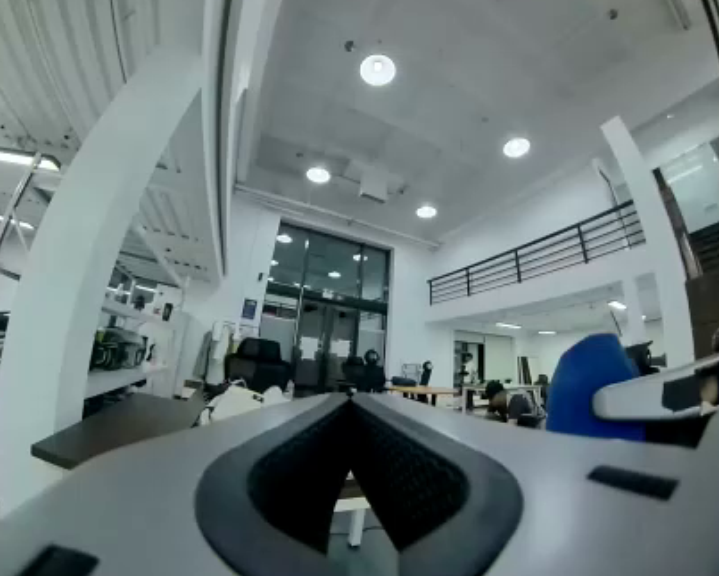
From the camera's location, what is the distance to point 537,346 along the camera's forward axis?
7.166m

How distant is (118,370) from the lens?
4.672ft

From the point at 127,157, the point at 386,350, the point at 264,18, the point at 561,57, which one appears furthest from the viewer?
the point at 386,350

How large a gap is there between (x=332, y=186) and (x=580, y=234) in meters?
5.851

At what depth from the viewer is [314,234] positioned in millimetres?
7284

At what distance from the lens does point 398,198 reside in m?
7.285

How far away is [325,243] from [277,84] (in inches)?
164.73

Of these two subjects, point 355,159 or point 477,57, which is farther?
point 355,159

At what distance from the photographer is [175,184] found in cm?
216.6

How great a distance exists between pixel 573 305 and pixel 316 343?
5.903 m

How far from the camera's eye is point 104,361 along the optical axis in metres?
1.254

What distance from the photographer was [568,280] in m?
4.327

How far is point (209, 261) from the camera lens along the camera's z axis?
13.367ft

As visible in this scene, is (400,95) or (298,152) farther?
(298,152)

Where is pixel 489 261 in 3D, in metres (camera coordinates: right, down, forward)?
(3.161, -0.611, 6.157)

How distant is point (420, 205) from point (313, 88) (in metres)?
4.267

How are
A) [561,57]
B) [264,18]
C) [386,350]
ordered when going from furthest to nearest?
1. [386,350]
2. [561,57]
3. [264,18]

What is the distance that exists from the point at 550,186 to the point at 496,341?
16.493ft

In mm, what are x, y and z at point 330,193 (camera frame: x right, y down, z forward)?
(-768, -2572, 6959)

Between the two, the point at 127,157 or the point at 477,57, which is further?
the point at 477,57

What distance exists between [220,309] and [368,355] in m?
3.944

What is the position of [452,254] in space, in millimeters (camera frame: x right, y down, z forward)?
(2685, -955, 7505)

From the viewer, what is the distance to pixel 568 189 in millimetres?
4612
